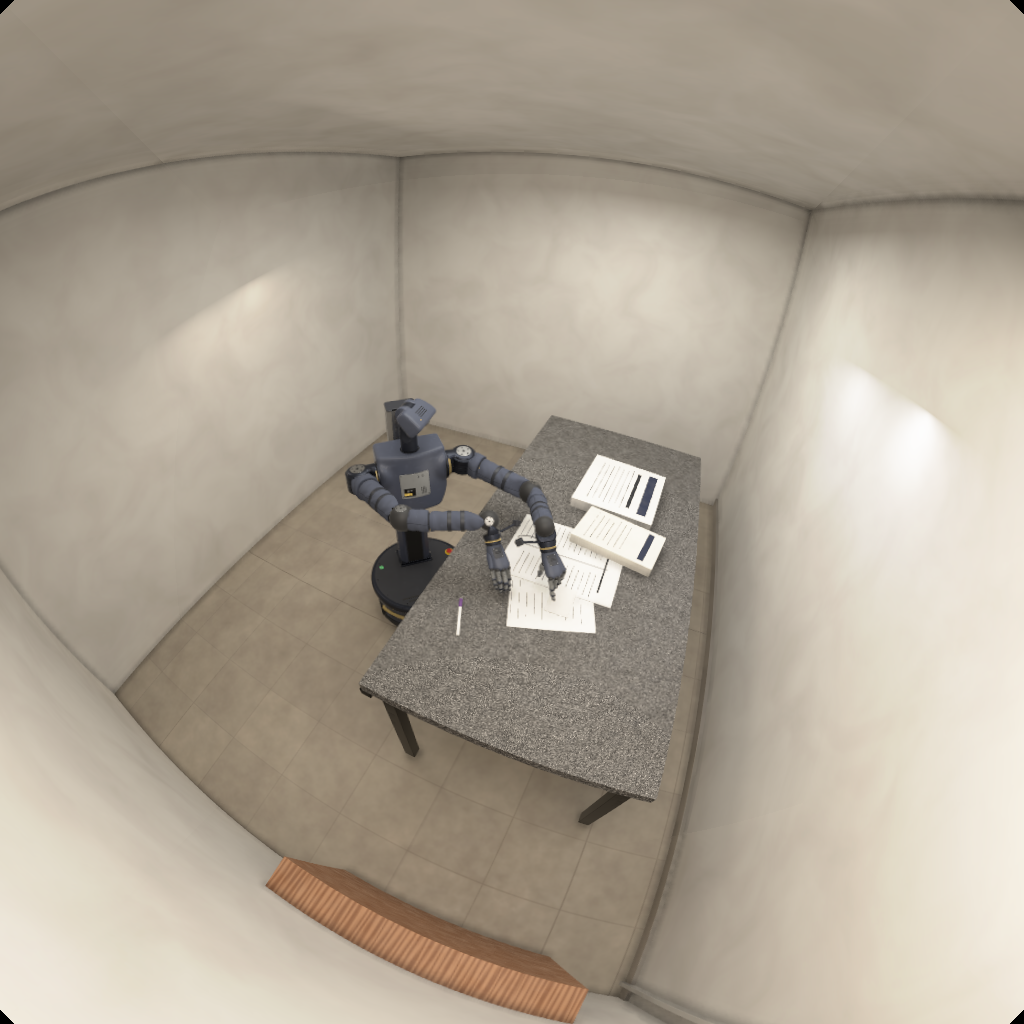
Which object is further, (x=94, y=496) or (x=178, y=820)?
(x=94, y=496)

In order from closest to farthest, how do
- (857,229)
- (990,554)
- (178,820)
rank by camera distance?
(990,554) → (178,820) → (857,229)

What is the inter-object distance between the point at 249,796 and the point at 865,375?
10.073 ft

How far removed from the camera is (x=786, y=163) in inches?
40.59

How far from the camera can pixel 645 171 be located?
205.7 centimetres

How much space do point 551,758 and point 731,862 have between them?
0.749 metres

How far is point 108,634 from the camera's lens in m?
1.542

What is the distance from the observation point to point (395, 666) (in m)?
1.275

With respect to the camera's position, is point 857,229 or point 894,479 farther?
point 857,229

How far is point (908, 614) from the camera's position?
0.681 meters

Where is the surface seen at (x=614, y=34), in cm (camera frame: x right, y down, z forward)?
(20.1, -93.5, 44.6)

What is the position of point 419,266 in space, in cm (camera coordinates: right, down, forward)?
(-74.6, -197.9, 303.2)

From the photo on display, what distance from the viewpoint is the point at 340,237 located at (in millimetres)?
2375

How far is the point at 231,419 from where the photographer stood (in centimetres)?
213.6

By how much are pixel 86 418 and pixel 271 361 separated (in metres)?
1.243

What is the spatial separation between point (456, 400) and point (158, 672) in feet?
10.247

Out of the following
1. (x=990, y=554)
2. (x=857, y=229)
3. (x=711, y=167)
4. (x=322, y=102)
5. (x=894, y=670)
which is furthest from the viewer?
(x=711, y=167)

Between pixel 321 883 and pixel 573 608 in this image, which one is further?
pixel 573 608

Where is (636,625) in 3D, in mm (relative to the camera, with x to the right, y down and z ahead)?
(447, 407, 1465)

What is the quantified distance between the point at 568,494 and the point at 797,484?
1.088 meters

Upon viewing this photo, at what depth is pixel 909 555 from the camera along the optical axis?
0.738 metres

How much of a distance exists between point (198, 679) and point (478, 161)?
3771 millimetres

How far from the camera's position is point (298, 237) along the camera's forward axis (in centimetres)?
205.4
